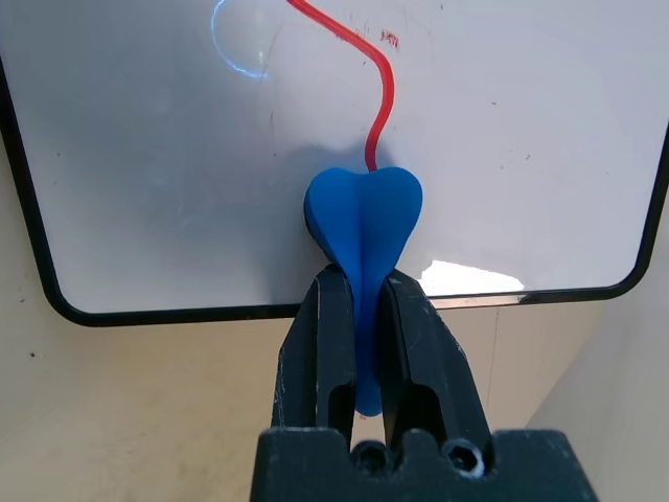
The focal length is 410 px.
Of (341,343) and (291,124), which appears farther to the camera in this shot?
(291,124)

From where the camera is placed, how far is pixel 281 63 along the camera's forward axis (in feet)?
0.395

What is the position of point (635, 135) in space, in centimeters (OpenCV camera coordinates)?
(10.3, -3.9, 13.7)

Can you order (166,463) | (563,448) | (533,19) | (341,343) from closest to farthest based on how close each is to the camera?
(563,448) → (341,343) → (533,19) → (166,463)

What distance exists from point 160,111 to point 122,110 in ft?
0.036

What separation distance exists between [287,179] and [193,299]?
0.170 ft

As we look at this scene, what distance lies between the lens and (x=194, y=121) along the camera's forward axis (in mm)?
123

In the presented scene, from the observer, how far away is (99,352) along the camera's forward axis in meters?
0.147

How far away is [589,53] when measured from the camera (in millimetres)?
127

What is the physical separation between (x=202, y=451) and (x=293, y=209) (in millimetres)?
116

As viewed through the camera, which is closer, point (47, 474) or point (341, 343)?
point (341, 343)

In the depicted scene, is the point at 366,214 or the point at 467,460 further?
the point at 366,214

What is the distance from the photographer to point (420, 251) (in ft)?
0.464

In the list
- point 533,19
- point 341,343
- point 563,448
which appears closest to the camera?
point 563,448

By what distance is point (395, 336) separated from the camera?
0.091 meters

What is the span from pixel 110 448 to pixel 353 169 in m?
0.140

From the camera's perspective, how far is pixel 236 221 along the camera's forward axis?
0.437 ft

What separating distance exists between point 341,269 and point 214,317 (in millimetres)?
56

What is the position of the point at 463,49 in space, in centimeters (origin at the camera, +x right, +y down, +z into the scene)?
(4.1, -6.1, 12.4)

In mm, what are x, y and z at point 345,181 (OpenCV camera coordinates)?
(5, -20, 117)

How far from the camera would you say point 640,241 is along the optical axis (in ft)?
0.492

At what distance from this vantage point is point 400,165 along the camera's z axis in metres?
0.132

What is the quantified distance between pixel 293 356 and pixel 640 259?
0.150 metres
